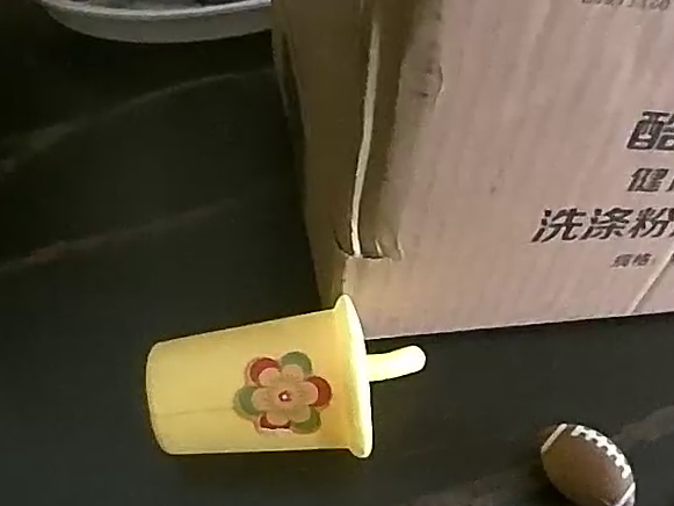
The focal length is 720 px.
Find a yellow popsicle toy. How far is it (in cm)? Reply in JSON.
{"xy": [283, 383], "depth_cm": 17.7}
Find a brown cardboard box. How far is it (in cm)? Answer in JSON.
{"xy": [604, 43], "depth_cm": 12.8}
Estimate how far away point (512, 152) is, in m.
0.155
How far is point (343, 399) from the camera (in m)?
0.176
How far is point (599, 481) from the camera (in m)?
0.183
